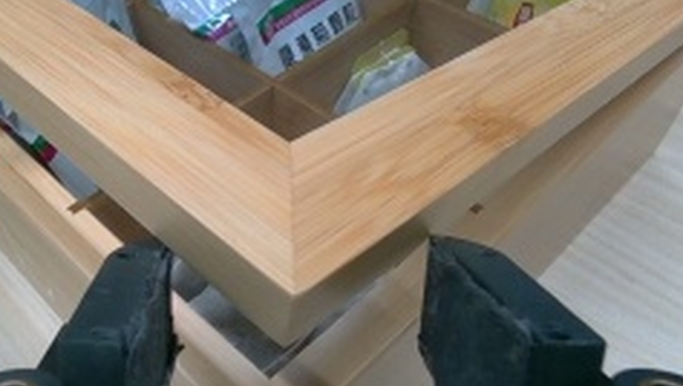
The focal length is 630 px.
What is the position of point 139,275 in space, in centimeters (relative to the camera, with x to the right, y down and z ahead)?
(-2.7, 1.1, 8.2)

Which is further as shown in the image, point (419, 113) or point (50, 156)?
point (50, 156)

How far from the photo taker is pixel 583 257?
0.25 meters

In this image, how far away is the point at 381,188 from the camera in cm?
9.8

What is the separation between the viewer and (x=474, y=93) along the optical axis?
13.2 cm

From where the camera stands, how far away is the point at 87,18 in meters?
0.13

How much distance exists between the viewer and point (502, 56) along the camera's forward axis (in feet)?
0.49

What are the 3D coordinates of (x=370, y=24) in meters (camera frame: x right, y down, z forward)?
(0.008, -0.054, 0.212)

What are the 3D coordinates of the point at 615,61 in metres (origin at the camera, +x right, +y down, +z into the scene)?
(0.063, -0.030, 0.161)

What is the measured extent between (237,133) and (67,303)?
119 mm

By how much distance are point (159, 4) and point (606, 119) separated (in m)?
0.14

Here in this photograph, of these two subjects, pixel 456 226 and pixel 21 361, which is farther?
pixel 21 361

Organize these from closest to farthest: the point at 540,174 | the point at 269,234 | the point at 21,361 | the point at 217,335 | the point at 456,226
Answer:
the point at 269,234, the point at 217,335, the point at 456,226, the point at 540,174, the point at 21,361

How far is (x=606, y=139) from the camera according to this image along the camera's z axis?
19.5 centimetres

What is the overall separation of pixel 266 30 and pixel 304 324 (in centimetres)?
13.9

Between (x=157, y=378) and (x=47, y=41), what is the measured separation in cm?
7.6

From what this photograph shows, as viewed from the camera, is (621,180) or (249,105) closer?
(249,105)

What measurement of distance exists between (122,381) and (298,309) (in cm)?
2.6

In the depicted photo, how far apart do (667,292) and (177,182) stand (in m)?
0.21

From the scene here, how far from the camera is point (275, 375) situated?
12.4cm

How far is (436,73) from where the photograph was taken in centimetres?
13.7

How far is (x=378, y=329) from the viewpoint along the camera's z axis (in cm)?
12.4

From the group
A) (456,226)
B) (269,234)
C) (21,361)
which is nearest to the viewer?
(269,234)
